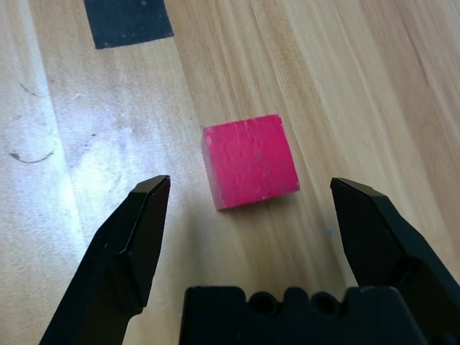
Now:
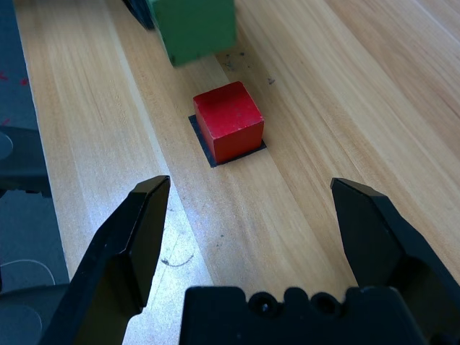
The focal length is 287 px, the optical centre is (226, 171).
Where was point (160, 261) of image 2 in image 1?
[8, 154]
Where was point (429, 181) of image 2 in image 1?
[356, 111]
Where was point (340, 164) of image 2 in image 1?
[259, 73]
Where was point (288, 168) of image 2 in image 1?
[194, 67]
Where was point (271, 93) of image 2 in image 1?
out of view
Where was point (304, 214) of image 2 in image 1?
[201, 125]
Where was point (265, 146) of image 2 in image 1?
[172, 34]
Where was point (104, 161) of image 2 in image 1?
out of view
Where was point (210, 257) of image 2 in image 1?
[74, 158]
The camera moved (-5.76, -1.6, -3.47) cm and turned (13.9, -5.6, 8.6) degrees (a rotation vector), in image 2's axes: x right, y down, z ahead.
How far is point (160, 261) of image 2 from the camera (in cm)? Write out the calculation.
In image 1: (8, 154)
Lens distortion: small
Without the rotation = (8, 154) rotated by (-13.9, 5.6, -8.6) degrees = (49, 253)
Parallax in x = 49 - 160 = -111 px
Pixels from centre = 49 - 226 = -177 px
Depth = (focal length · move right - pixels from centre · move ahead) / parallax = (287 · (-5.76) - (-177) · (-3.47)) / (-111) = (-1653.12 - 614.19) / (-111) = -2267.31 / (-111) = 20.4 cm
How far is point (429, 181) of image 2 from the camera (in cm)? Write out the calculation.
In image 1: (356, 111)
Lens distortion: small
Without the rotation = (356, 111) rotated by (-13.9, 5.6, -8.6) degrees = (381, 159)
Parallax in x = 381 - 429 = -48 px
Pixels from centre = 381 - 226 = 155 px
Depth = (focal length · move right - pixels from centre · move ahead) / parallax = (287 · (-5.76) - 155 · (-3.47)) / (-48) = (-1653.12 - (-537.85)) / (-48) = -1115.27 / (-48) = 23.2 cm
